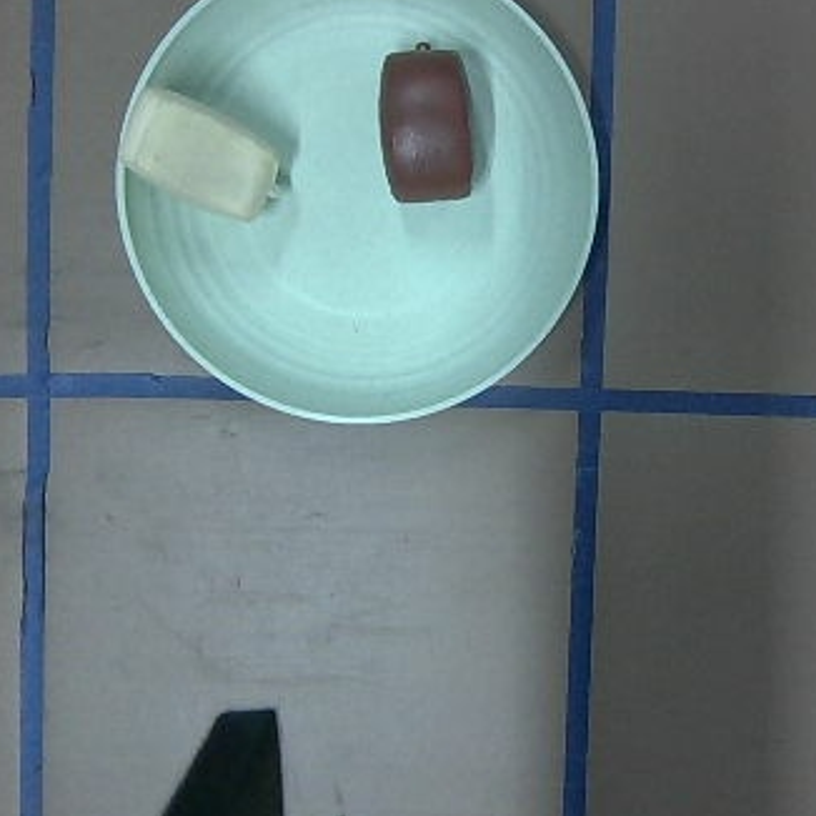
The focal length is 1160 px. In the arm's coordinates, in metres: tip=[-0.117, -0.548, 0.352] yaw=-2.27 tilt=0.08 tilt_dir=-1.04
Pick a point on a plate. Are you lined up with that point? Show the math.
Plate: pixel (349, 306)
Spot straight below the gripper: (546, 417)
Gap right in the image ≈ -0.086 m
Gap up in the image ≈ 0.051 m
Image right, in the arm's axes = (cos(yaw), sin(yaw)) = (cos(-2.27), sin(-2.27)) = (-0.644, -0.765)
Image up, in the arm's axes = (-sin(yaw), cos(yaw)) = (0.765, -0.644)
Move = gap right · image right + gap up · image up = -0.086 · (-0.644, -0.765) + 0.051 · (0.765, -0.644) = (0.094, 0.033) m
New position = tip + move = (-0.117, -0.548) + (0.094, 0.033) = (-0.023, -0.515) m
Length of the move = √(0.094² + 0.033²) = 0.100 m
Lined up (within 0.02 m)? 0.100 ≥ 0.02, so no
